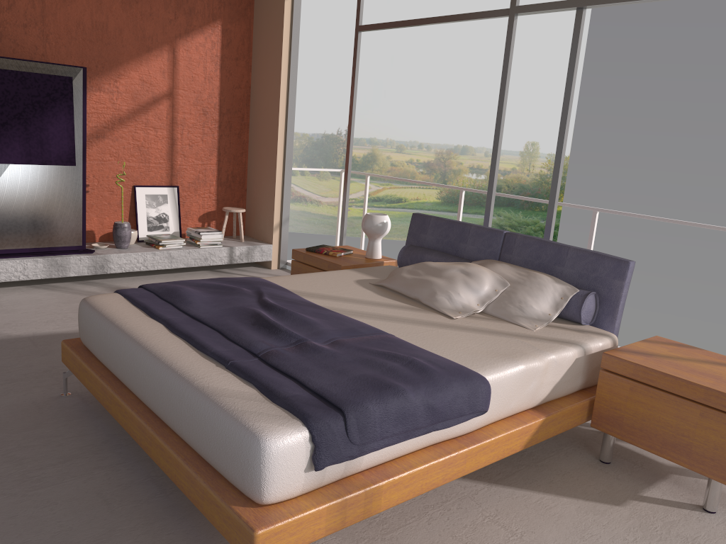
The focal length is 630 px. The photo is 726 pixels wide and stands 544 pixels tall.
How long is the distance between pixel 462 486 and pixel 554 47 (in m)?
22.5

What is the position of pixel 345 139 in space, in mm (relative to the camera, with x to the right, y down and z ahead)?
(-636, -4838, 23004)

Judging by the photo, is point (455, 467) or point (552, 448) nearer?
point (455, 467)

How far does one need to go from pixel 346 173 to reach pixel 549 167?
19083 mm

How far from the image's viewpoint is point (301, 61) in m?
22.4

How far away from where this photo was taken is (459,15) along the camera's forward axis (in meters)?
4.70

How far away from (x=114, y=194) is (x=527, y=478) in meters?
4.77

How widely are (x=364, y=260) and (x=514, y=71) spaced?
19965mm

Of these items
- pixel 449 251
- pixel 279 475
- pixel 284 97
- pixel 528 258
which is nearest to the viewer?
pixel 279 475

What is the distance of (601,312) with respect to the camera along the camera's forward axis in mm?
3483

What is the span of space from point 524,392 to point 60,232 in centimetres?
426

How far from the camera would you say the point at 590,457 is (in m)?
3.16

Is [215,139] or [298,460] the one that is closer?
[298,460]

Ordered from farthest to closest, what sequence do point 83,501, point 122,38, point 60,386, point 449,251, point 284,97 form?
point 284,97
point 122,38
point 449,251
point 60,386
point 83,501

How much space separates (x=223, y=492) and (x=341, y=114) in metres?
21.7

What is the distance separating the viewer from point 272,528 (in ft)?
6.28

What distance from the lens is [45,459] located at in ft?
8.97

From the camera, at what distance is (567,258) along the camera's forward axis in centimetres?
366

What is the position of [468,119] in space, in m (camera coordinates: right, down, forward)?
(3.84, -5.57, 22.91)

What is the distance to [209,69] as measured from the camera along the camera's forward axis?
6.40m

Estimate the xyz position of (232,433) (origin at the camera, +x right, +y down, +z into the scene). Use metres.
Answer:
(-0.42, 0.52, 2.03)

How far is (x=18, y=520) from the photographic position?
2.31 m

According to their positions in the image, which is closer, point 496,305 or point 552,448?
point 552,448
